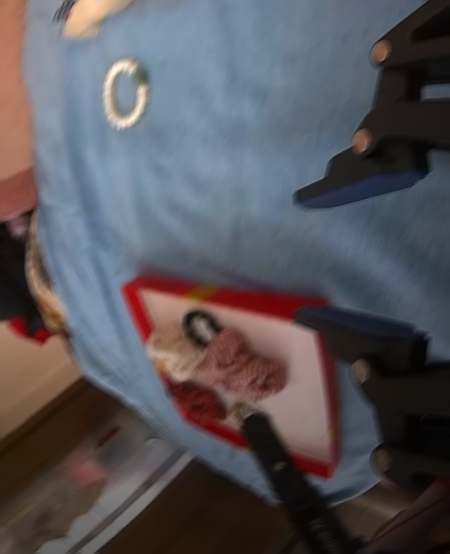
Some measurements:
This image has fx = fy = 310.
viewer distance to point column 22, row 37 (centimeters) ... 31.8
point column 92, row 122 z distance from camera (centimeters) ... 29.5
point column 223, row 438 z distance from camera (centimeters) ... 42.9
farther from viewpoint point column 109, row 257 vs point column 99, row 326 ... point column 99, row 326
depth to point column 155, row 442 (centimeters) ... 103.8
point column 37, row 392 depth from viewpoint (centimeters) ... 108.8
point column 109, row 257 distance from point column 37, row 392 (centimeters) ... 108.0
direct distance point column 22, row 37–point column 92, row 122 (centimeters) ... 31.1
